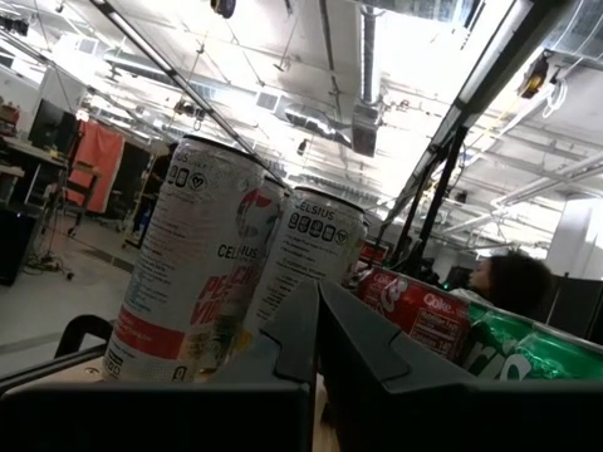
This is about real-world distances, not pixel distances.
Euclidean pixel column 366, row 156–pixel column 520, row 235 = 7.8 feet.
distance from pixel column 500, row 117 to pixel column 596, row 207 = 6.5 feet.
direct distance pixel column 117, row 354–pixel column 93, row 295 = 12.0 feet.
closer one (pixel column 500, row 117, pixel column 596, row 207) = Pixel column 500, row 117.
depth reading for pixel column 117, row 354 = 0.9 feet.
